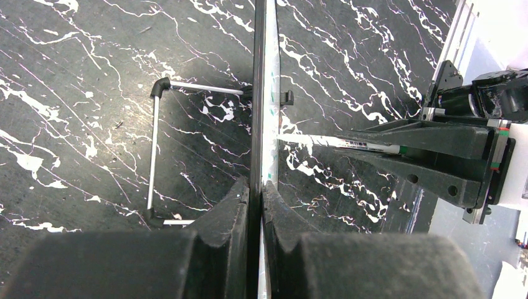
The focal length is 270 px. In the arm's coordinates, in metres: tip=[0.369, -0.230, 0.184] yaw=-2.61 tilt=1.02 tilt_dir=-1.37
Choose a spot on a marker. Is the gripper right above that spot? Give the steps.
Marker: pixel (345, 143)
Going straight down, the gripper lands at: (184, 175)
Error right in the image ≈ 0.134 m
Error up in the image ≈ 0.034 m
Image right, in the arm's axes = (cos(yaw), sin(yaw)) = (cos(-2.61), sin(-2.61)) = (-0.862, -0.507)
Image up, in the arm's axes = (-sin(yaw), cos(yaw)) = (0.507, -0.862)
Move = error right × image right + error up × image up = 0.134 × (-0.862, -0.507) + 0.034 × (0.507, -0.862) = (-0.098, -0.097) m
New position = tip + move = (0.369, -0.230) + (-0.098, -0.097) = (0.271, -0.327) m
Distance to move = √((-0.098)² + (-0.097)²) = 0.138 m
Lined up (within 0.02 m)? 0.138 ≥ 0.02, so no
